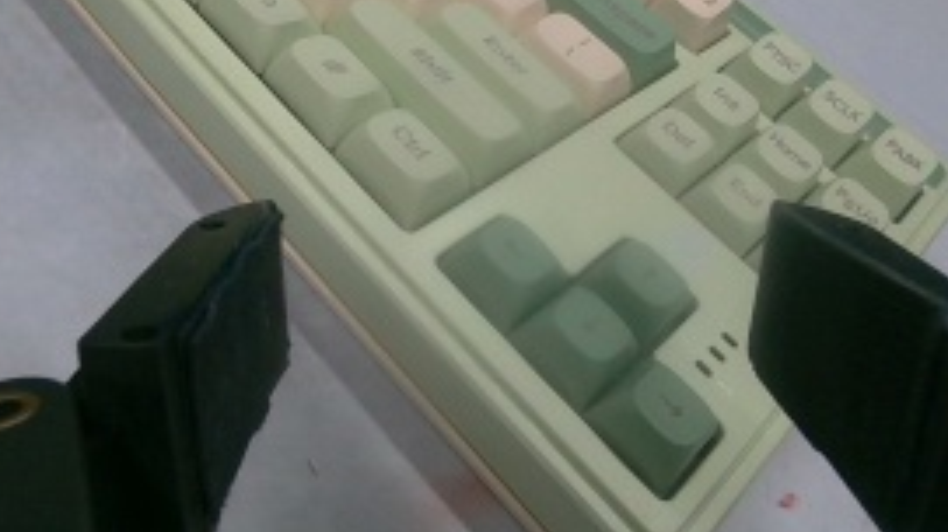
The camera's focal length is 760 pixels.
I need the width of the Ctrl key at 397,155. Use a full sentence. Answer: The true width of the Ctrl key at 397,155 is 2.2 cm.
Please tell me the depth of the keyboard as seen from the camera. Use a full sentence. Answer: The keyboard is at a depth of 16.5 cm.
